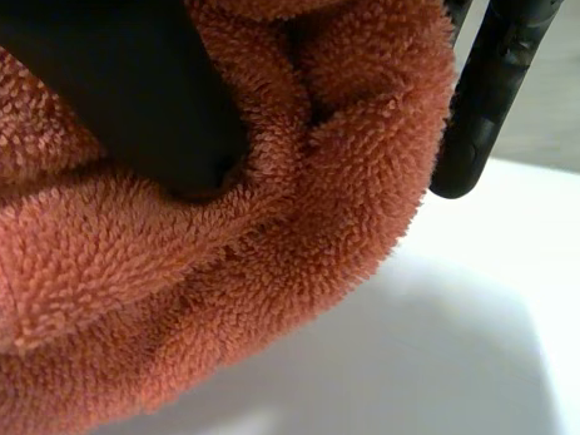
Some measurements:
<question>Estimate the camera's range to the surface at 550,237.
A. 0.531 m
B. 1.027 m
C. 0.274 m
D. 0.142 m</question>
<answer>C</answer>
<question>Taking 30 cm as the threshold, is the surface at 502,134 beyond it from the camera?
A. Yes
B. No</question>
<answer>A</answer>
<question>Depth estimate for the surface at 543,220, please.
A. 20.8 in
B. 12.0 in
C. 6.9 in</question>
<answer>B</answer>
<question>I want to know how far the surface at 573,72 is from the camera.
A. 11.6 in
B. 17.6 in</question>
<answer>B</answer>
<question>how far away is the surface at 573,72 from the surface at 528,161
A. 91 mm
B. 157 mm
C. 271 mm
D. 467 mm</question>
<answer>A</answer>
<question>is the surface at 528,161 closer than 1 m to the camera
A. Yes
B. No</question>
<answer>A</answer>
